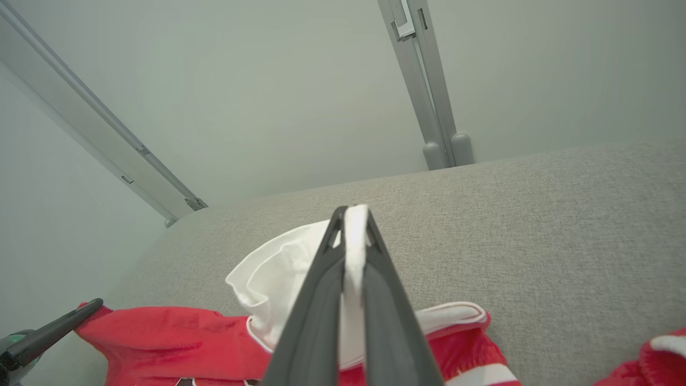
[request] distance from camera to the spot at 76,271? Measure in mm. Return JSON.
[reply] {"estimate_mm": 735}
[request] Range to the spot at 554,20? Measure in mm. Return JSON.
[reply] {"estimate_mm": 377}
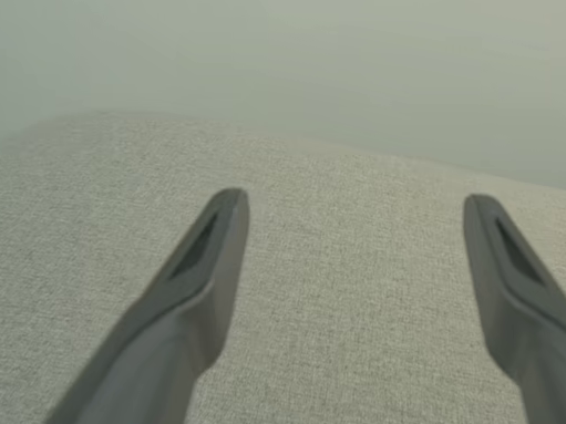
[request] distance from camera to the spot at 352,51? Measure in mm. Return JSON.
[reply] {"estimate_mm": 658}
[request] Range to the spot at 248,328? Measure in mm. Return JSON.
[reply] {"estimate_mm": 269}
